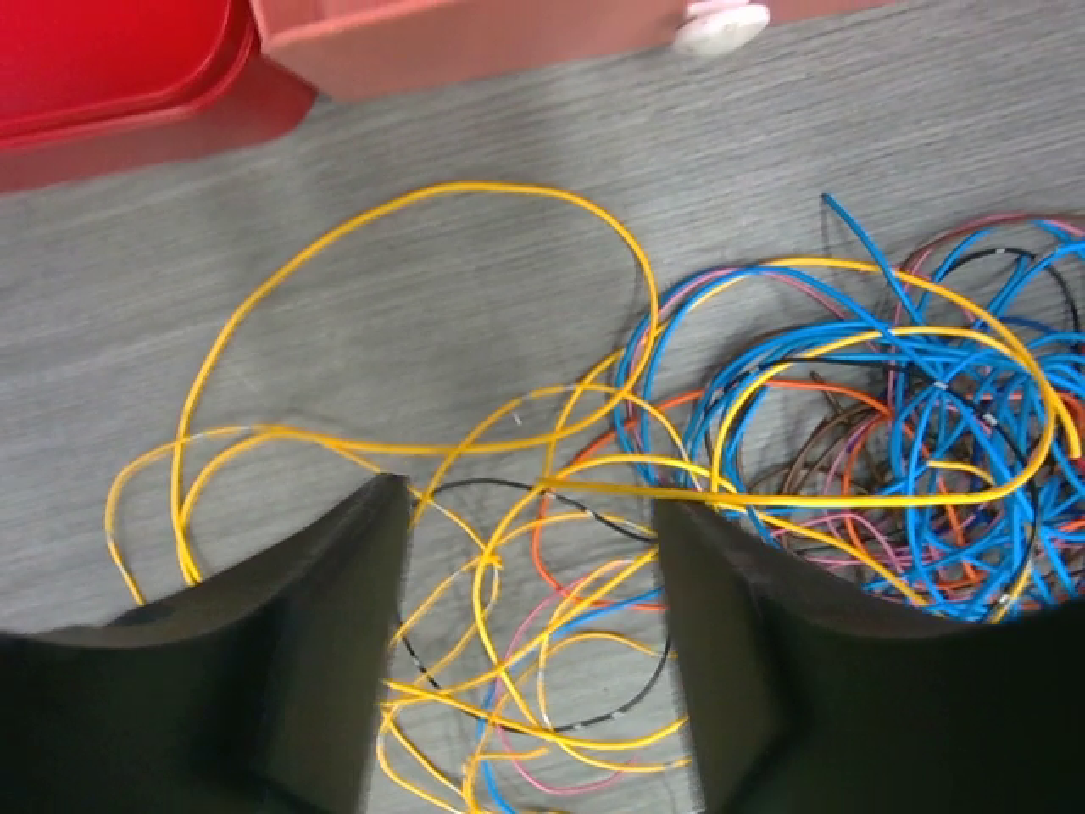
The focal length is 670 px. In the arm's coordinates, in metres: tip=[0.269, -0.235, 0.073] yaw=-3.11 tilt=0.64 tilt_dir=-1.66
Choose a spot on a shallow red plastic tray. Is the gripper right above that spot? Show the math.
Shallow red plastic tray: pixel (114, 85)
Where the gripper would land: (514, 425)
Offset right in the picture ≈ -0.074 m
Offset up in the picture ≈ 0.082 m
Picture right, in the arm's axes = (cos(yaw), sin(yaw)) = (cos(-3.11), sin(-3.11)) = (-1.000, -0.032)
Picture up, in the arm's axes = (-sin(yaw), cos(yaw)) = (0.032, -1.000)
Move = offset right · picture right + offset up · picture up = -0.074 · (-1.000, -0.032) + 0.082 · (0.032, -1.000) = (0.077, -0.080) m
New position = tip + move = (0.269, -0.235) + (0.077, -0.080) = (0.346, -0.315) m
Length of the move = √(0.077² + (-0.080)²) = 0.111 m
Lined up (within 0.02 m)? 0.111 ≥ 0.02, so no
